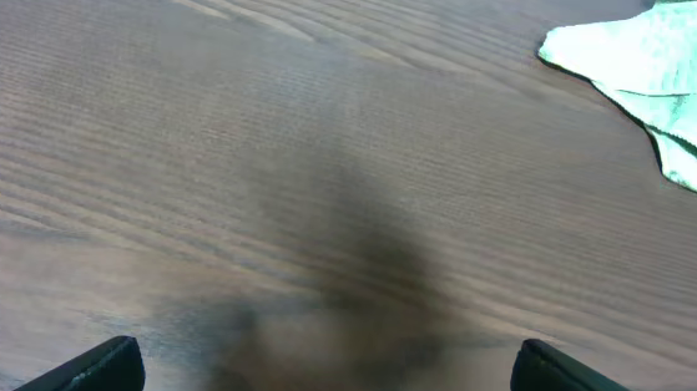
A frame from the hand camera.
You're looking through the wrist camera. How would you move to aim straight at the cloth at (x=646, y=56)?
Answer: 27.4 centimetres to the right; 4.3 centimetres up
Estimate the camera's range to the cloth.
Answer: approx. 34.0 centimetres
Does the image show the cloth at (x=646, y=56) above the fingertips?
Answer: yes
